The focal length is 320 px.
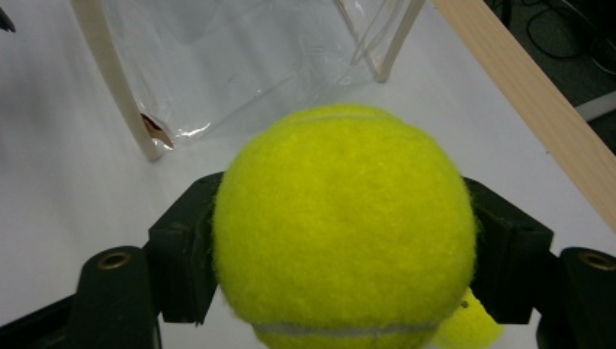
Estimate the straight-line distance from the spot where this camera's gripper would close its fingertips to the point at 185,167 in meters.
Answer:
0.18

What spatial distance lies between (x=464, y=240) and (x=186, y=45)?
305mm

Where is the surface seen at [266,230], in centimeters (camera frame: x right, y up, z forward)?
(-0.8, -1.1, 6.1)

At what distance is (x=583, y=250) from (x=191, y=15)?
13.67 inches

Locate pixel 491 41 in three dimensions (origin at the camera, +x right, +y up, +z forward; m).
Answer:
(0.223, 0.160, 0.378)

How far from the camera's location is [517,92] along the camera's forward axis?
1.155 ft

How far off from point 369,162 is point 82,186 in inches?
9.96

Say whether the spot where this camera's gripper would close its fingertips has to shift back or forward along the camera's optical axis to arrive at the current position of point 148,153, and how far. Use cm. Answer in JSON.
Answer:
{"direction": "forward", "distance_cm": 12.7}

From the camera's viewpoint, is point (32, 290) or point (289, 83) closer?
point (32, 290)

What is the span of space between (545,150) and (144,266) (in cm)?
36.2

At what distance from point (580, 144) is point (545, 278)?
1.202 ft

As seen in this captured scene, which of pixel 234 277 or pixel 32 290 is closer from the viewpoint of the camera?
pixel 234 277

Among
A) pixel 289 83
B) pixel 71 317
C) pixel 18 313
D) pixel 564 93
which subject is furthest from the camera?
pixel 564 93

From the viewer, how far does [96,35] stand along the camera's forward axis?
0.473ft

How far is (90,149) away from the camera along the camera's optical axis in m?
0.25

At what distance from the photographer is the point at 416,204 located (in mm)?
61

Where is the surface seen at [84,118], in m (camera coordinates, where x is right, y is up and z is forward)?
(-0.183, 0.046, 0.258)

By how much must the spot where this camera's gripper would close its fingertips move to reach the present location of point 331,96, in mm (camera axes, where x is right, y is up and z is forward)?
(14, 79, 184)

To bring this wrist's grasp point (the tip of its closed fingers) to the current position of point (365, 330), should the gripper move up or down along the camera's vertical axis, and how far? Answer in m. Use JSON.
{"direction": "down", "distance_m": 0.023}

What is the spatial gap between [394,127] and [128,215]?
228 mm

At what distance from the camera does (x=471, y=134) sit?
0.30 metres

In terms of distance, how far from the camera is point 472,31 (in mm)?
379

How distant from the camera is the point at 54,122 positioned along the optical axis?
253mm

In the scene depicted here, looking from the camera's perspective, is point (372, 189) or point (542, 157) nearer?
point (372, 189)

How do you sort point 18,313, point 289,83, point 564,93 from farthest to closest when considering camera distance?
point 564,93
point 289,83
point 18,313

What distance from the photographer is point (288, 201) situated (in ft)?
0.20

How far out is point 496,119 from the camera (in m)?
0.31
